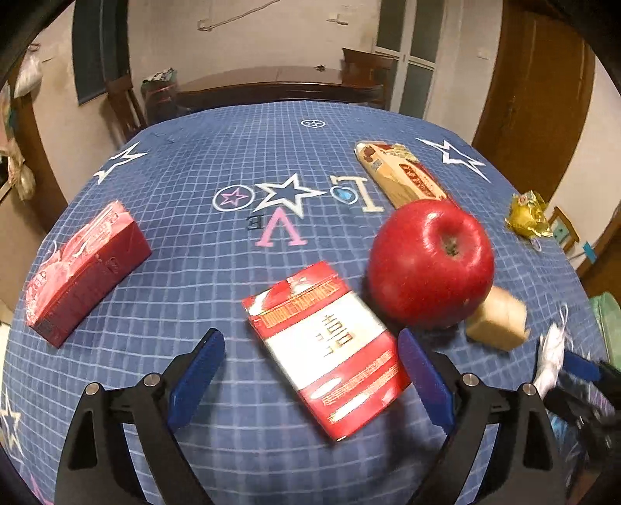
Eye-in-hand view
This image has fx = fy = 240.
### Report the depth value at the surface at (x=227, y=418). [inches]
3.8 in

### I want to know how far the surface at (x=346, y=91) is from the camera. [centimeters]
69.3 cm

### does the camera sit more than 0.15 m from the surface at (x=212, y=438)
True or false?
false

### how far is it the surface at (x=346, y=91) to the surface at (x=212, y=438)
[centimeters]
95.9 cm

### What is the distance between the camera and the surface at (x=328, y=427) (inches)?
3.2 in

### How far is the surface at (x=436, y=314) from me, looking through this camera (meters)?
0.098 m

